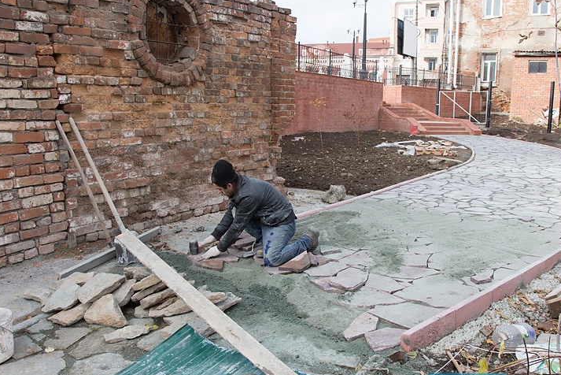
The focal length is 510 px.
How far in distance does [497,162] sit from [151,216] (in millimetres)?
9077

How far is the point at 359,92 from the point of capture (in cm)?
1848

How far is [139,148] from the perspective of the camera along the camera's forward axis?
20.4 ft

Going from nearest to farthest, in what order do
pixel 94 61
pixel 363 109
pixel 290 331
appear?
pixel 290 331 → pixel 94 61 → pixel 363 109

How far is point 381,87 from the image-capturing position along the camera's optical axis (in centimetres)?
2006

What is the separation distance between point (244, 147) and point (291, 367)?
482cm

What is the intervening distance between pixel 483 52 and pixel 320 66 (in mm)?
14348

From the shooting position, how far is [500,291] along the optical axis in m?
4.31

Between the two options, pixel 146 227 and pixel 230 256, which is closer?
pixel 230 256

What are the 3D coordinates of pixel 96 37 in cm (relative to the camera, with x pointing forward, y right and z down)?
(561, -198, -162)

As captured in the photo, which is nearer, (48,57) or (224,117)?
(48,57)

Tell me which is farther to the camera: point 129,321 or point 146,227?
point 146,227

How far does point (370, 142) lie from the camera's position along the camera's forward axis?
15703 mm

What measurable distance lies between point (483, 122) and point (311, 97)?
10995 millimetres

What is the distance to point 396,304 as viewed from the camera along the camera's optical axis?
13.6 ft

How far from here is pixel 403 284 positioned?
457 centimetres

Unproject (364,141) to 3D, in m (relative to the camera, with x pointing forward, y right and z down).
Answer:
(15.83, 2.66, -1.45)

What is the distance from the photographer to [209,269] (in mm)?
5023

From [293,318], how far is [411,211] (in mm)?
3868

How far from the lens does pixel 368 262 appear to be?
5148 mm

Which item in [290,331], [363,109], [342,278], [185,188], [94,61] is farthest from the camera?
[363,109]

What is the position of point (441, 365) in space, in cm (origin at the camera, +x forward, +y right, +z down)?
(327, 106, 117)

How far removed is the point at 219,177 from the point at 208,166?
233cm
